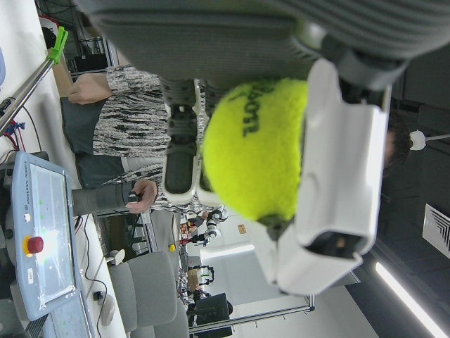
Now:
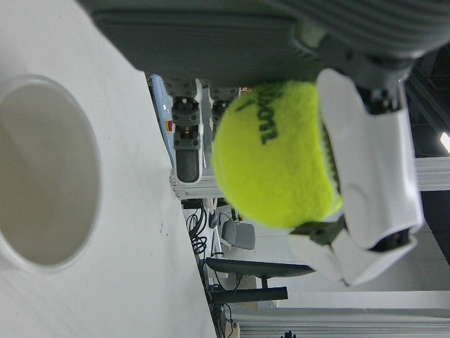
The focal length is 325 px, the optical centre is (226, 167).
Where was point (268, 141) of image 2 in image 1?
moved
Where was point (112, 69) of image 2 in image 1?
out of view
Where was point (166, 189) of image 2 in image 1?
out of view
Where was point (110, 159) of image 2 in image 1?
out of view
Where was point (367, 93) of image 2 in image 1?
on the gripper
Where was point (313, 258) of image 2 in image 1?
on the gripper
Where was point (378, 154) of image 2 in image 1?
moved
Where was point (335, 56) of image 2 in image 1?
on the gripper
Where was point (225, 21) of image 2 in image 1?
on the gripper
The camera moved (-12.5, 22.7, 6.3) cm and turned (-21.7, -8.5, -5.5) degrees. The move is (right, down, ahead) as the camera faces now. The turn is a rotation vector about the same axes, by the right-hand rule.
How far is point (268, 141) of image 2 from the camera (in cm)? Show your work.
Match in image 1: it moved, so can't triangulate
Depth ~ 10.5 cm
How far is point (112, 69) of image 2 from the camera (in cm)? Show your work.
Match in image 1: out of view, so can't triangulate
Depth ~ 43.1 cm
